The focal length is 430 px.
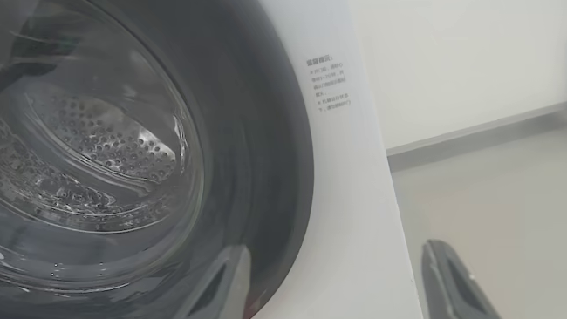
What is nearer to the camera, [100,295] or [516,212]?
[100,295]

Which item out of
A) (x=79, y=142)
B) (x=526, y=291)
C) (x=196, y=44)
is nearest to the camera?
(x=196, y=44)

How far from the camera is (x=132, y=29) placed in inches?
13.53

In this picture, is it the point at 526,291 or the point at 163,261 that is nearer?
the point at 163,261

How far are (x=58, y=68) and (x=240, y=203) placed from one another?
205 millimetres

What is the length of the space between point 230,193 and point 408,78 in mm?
704

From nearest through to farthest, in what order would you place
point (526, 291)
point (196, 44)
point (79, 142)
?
point (196, 44) → point (79, 142) → point (526, 291)

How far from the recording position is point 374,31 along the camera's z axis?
36.40 inches

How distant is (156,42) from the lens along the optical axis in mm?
341

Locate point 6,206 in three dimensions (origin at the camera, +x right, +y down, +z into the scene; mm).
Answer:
(-280, 49, 460)

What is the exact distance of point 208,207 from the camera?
406 millimetres

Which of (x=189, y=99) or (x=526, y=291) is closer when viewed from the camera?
(x=189, y=99)

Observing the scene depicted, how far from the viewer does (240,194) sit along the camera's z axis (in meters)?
0.388

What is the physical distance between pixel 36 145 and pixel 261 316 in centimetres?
30.1

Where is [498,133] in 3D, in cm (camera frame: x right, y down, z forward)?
(54.5, -6.8, 106.4)

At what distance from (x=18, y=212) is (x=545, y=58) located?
1057 millimetres

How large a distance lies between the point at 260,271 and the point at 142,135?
182 mm

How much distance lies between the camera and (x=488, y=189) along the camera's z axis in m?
0.919

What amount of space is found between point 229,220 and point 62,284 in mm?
214

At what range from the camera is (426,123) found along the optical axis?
1030mm

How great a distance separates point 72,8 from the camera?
14.88 inches

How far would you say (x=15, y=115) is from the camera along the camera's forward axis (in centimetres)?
44.2

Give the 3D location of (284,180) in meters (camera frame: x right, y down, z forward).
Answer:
(0.001, 0.018, 0.367)
